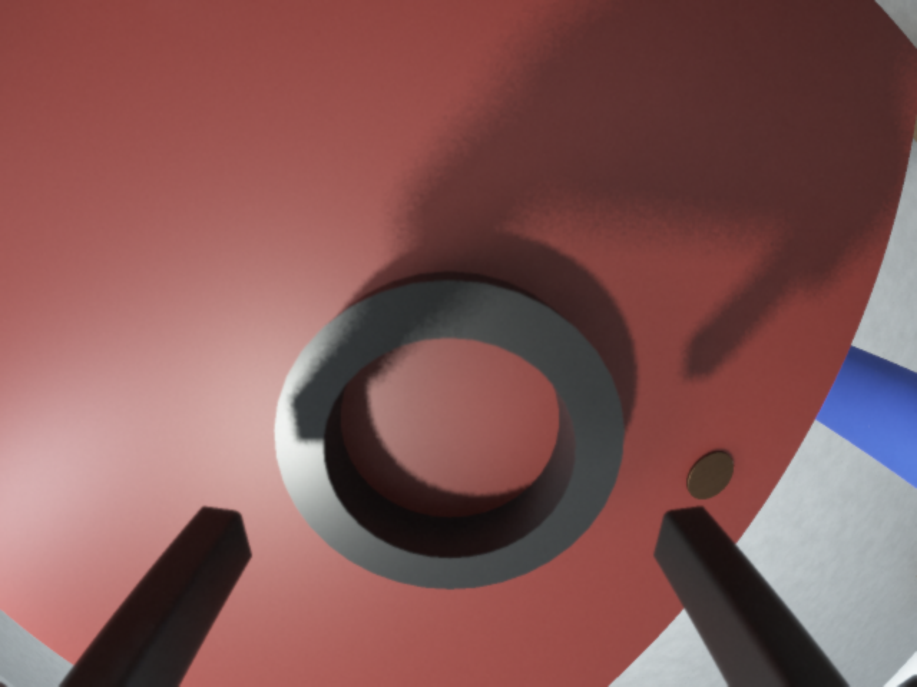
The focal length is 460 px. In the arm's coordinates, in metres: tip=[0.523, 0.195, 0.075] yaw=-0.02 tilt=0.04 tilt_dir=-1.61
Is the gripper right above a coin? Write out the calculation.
Coin: at (709, 474)
Going straight down, the gripper lands at: (452, 437)
Gap right in the picture ≈ 0.103 m
Gap up in the picture ≈ -0.021 m
Picture right, in the arm's axes = (cos(yaw), sin(yaw)) = (cos(-0.02), sin(-0.02)) = (1.000, -0.020)
Picture up, in the arm's axes = (-sin(yaw), cos(yaw)) = (0.020, 1.000)
Move = gap right × picture right + gap up × picture up = 0.103 × (1.000, -0.020) + (-0.021) × (0.020, 1.000) = (0.103, -0.023) m
New position = tip + move = (0.523, 0.195) + (0.103, -0.023) = (0.626, 0.172) m
Length of the move = √(0.103² + (-0.023)²) = 0.106 m
Lined up (within 0.02 m)? 0.106 ≥ 0.02, so no
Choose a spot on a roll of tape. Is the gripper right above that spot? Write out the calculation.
Roll of tape: at (426, 537)
Going straight down, the gripper lands at: (452, 437)
Gap right in the picture ≈ -0.009 m
Gap up in the picture ≈ -0.034 m
Picture right, in the arm's axes = (cos(yaw), sin(yaw)) = (cos(-0.02), sin(-0.02)) = (1.000, -0.020)
Picture up, in the arm's axes = (-sin(yaw), cos(yaw)) = (0.020, 1.000)
Move = gap right × picture right + gap up × picture up = -0.009 × (1.000, -0.020) + (-0.034) × (0.020, 1.000) = (-0.010, -0.034) m
New position = tip + move = (0.523, 0.195) + (-0.010, -0.034) = (0.513, 0.161) m
Length of the move = √((-0.010)² + (-0.034)²) = 0.035 m
Lined up (within 0.02 m)? 0.035 ≥ 0.02, so no
